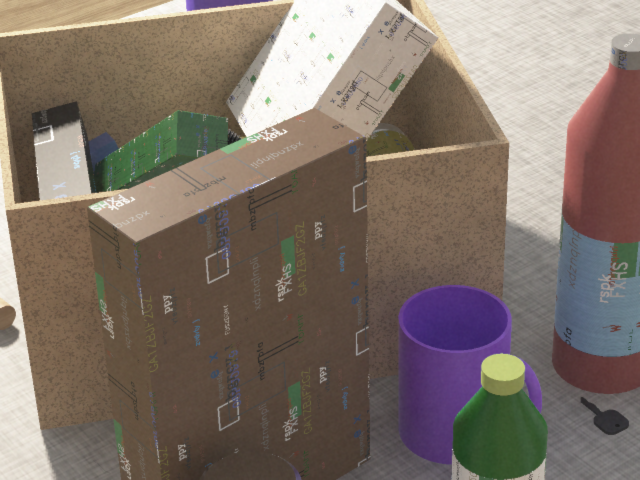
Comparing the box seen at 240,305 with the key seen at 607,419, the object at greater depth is the key.
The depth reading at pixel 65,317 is one hundred thirty-three centimetres.
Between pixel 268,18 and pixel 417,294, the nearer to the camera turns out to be pixel 417,294.
